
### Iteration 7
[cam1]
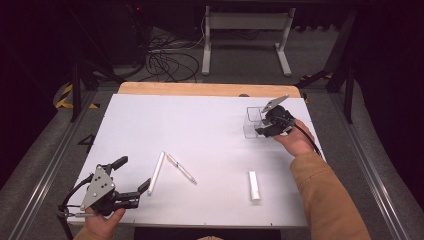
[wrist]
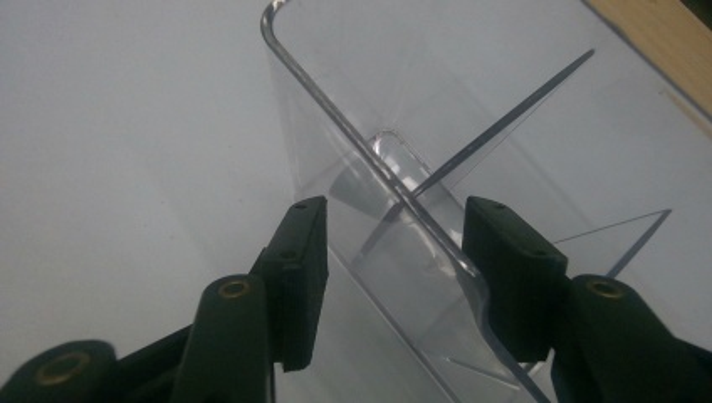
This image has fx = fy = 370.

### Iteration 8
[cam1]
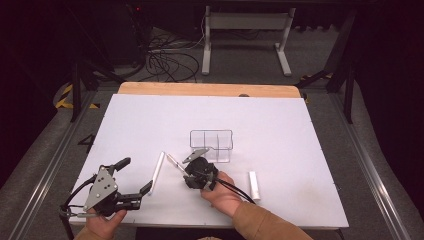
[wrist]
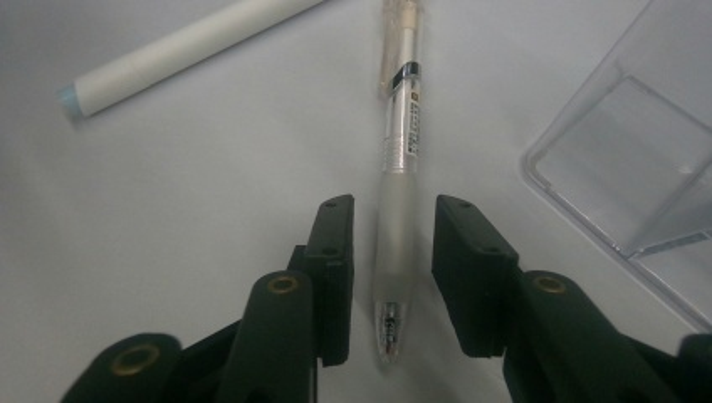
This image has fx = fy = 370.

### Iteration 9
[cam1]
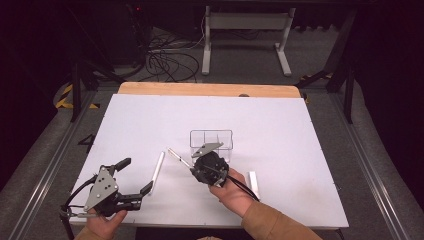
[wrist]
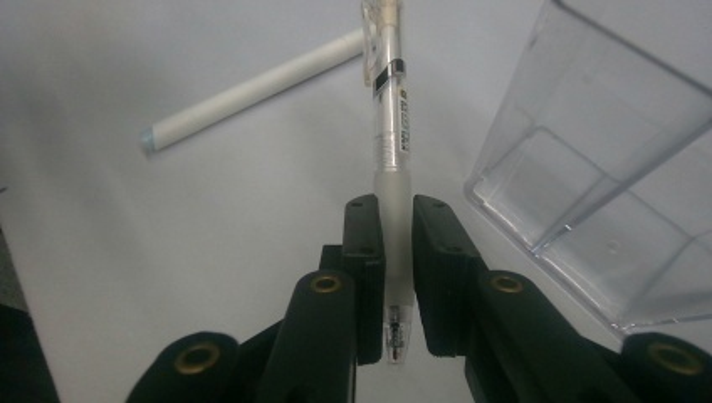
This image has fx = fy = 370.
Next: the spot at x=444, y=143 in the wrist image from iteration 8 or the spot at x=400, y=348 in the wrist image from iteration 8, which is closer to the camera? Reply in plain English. The spot at x=400, y=348 in the wrist image from iteration 8 is in front.
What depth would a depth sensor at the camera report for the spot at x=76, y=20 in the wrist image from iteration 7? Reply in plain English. Maybe 17.3 centimeters.
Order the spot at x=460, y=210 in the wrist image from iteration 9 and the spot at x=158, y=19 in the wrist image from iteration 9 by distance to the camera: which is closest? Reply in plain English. Closer: the spot at x=460, y=210 in the wrist image from iteration 9
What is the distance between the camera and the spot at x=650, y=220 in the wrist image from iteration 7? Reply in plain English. I'd say 18.4 centimeters.
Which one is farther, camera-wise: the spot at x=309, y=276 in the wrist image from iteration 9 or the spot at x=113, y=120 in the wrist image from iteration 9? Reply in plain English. I think the spot at x=113, y=120 in the wrist image from iteration 9.
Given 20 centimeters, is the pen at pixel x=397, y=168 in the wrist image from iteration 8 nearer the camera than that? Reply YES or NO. YES
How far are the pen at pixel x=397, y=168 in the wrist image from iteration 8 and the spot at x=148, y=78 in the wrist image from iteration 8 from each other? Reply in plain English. roughly 9.9 centimeters
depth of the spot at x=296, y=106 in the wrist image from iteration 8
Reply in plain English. Close to 13.6 centimeters.
